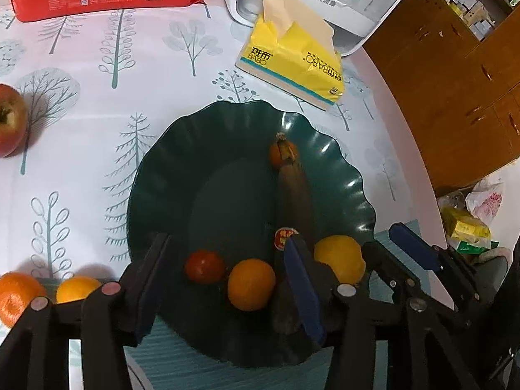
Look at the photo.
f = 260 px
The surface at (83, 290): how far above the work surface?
Roughly 1.1 in

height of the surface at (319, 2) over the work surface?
Roughly 3.8 in

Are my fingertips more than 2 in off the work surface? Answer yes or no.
Yes

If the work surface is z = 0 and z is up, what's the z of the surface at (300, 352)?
Roughly 0.9 in

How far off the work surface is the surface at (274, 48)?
Roughly 1.9 in

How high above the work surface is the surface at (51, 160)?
Roughly 0.0 in

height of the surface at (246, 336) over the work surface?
Roughly 0.6 in

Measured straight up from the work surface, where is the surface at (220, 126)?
Roughly 0.7 in

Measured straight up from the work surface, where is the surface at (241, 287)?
Roughly 1.4 in

